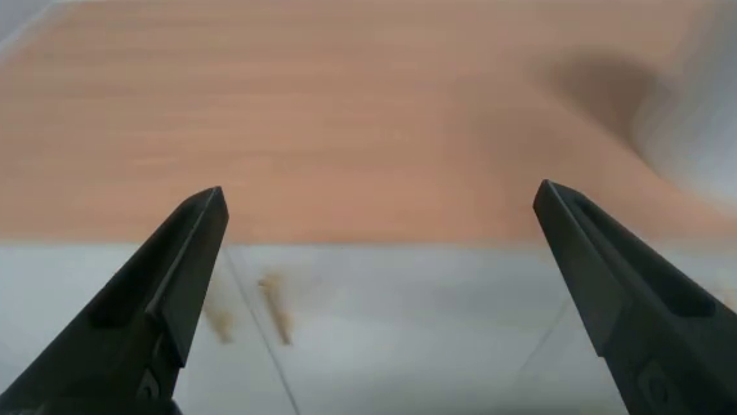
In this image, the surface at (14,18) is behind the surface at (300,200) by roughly 27 cm.
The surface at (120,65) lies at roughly 60 cm from the camera.
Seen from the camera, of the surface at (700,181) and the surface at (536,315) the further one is the surface at (536,315).
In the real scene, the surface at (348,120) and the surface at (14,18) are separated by 64 cm, point to point.
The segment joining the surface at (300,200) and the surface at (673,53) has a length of 60 cm.
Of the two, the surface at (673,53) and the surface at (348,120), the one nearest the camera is the surface at (348,120).
